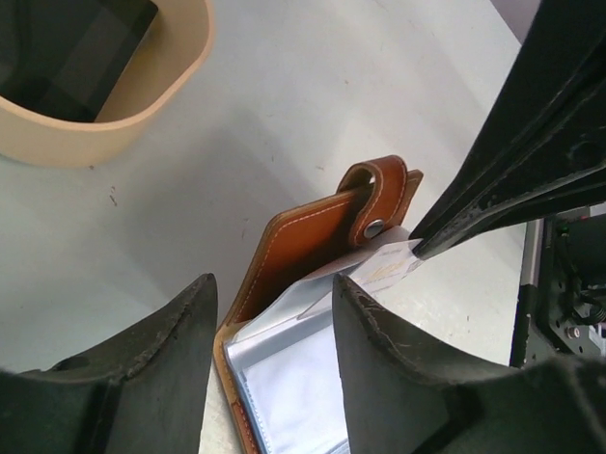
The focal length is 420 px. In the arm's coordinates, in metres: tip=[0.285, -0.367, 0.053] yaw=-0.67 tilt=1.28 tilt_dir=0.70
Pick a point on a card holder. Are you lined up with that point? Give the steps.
Card holder: pixel (316, 231)
Going straight down, the gripper lands at: (268, 283)
Gap right in the image ~ 0.009 m
Gap up in the image ~ 0.017 m
Image right, in the arm's axes = (cos(yaw), sin(yaw)) = (cos(-0.67), sin(-0.67)) = (0.784, -0.621)
Image up, in the arm's axes = (-sin(yaw), cos(yaw)) = (0.621, 0.784)
Move = gap right * image right + gap up * image up = 0.009 * (0.784, -0.621) + 0.017 * (0.621, 0.784) = (0.018, 0.008) m
New position = tip + move = (0.285, -0.367) + (0.018, 0.008) = (0.303, -0.359) m
Distance to move = sqrt(0.018**2 + 0.008**2) = 0.01970 m
Lined up (within 0.02 m)? 0.01970 < 0.02, so yes
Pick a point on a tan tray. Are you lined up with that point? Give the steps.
Tan tray: pixel (41, 140)
Going straight down, the gripper lands at: (268, 283)
Gap right in the image ~ -0.080 m
Gap up in the image ~ 0.038 m
Image right, in the arm's axes = (cos(yaw), sin(yaw)) = (cos(-0.67), sin(-0.67)) = (0.784, -0.621)
Image up, in the arm's axes = (-sin(yaw), cos(yaw)) = (0.621, 0.784)
Move = gap right * image right + gap up * image up = -0.080 * (0.784, -0.621) + 0.038 * (0.621, 0.784) = (-0.039, 0.079) m
New position = tip + move = (0.285, -0.367) + (-0.039, 0.079) = (0.246, -0.288) m
Distance to move = sqrt((-0.039)**2 + 0.079**2) = 0.088 m
Lined up (within 0.02 m)? 0.088 >= 0.02, so no
